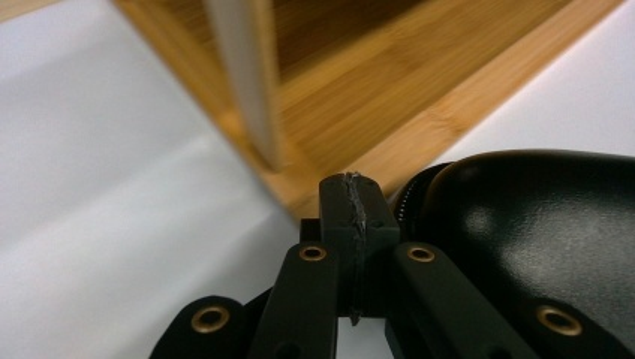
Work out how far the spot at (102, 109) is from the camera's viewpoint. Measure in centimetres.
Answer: Its depth is about 15.6 centimetres.
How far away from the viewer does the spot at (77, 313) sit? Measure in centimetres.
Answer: The depth is 11.6 centimetres.
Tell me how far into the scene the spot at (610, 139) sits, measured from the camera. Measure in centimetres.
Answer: Somewhere near 15.6 centimetres.
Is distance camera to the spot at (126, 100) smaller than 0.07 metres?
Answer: no
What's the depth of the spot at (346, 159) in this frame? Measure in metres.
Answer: About 0.142 metres.
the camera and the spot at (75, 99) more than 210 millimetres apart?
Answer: no
